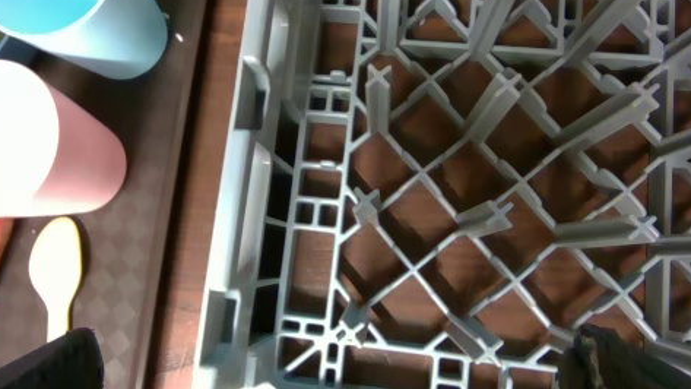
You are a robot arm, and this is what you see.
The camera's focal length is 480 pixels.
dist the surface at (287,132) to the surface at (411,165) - 74 millimetres
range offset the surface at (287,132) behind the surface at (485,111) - 49 millimetres
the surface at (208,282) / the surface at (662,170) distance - 245 millimetres
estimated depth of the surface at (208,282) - 186 millimetres
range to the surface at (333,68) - 296 millimetres
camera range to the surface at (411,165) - 276 millimetres
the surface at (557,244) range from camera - 263 millimetres
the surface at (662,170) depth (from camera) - 264 millimetres
